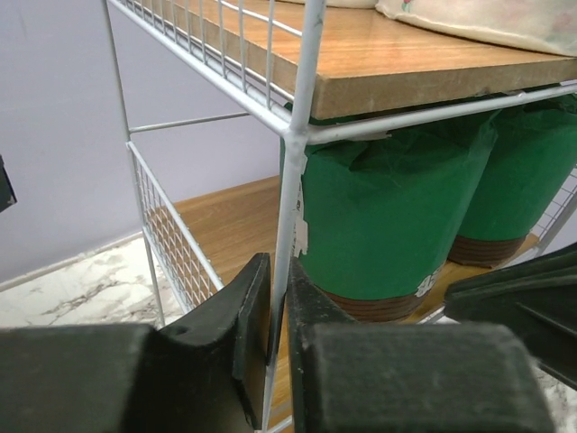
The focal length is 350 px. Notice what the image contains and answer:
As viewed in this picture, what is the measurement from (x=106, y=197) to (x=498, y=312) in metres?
0.557

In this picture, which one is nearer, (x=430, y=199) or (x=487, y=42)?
(x=487, y=42)

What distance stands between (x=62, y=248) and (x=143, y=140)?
0.699ft

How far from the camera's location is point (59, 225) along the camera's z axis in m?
0.532

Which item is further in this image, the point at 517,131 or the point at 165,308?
the point at 165,308

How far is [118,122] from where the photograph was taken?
1.699 feet

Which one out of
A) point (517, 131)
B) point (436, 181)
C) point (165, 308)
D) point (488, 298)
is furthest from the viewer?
point (165, 308)

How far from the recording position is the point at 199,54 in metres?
0.112

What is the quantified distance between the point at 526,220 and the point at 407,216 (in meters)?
0.141

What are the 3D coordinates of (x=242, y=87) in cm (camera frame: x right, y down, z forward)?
(-1.3, -3.5, 9.3)

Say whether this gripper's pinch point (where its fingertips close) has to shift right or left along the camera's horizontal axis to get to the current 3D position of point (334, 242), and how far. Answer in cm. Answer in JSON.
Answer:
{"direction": "right", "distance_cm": 2.9}

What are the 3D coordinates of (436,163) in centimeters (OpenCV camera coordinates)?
(6.6, -2.6, 16.0)

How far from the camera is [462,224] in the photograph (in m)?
0.257

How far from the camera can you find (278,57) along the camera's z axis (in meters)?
0.078

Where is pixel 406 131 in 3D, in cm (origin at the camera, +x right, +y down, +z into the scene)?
(5.7, -4.4, 17.3)

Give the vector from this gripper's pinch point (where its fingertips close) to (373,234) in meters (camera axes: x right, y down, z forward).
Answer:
(0.048, -0.012, 0.028)

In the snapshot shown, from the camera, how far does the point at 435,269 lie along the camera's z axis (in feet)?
0.700

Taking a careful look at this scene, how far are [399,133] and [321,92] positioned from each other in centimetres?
11.4

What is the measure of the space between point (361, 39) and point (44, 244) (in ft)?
1.922

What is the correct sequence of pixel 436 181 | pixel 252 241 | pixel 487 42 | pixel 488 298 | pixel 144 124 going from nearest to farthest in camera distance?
pixel 487 42
pixel 436 181
pixel 488 298
pixel 252 241
pixel 144 124

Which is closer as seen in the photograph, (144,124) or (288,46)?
(288,46)

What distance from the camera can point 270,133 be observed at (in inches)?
29.23

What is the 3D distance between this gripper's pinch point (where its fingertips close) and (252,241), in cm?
13.1

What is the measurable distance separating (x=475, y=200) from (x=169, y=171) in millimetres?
511

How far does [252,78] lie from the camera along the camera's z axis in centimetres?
9.8

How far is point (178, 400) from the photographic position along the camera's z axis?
0.049m

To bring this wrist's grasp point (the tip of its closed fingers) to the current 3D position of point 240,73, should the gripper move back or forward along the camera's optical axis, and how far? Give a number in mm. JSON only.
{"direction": "back", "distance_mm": 45}
